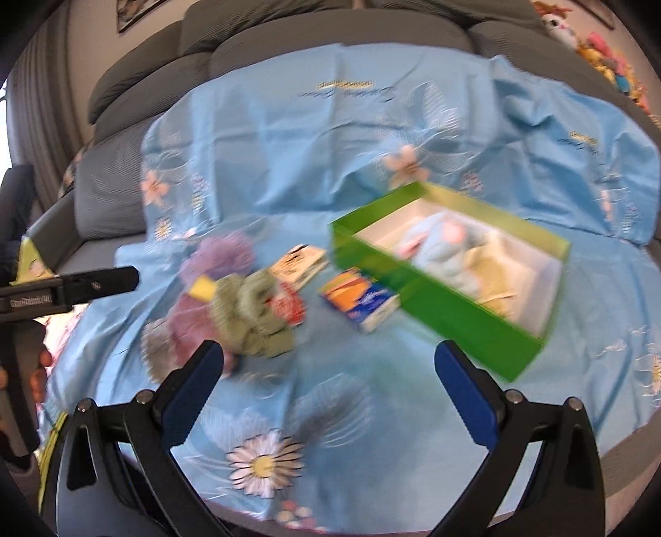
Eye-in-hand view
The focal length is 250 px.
Compute the depth of the spot at pixel column 481, row 300 in camera coordinates.
23.7 cm
How far is the spot at pixel column 135, row 166 away from the spot at pixel column 190, row 142?
19.6 cm
By how much does the camera's distance to the spot at pixel column 369, row 174 exceed its distance to the spot at pixel column 464, row 256?
18.7 cm
The spot at pixel column 386, row 215 — depth?
37.3 cm
Does the spot at pixel column 486, row 258 or the spot at pixel column 190, row 142 sit farther from the camera?
the spot at pixel column 190, row 142
What distance separates the spot at pixel column 135, row 166 from the camera?
47.8 cm
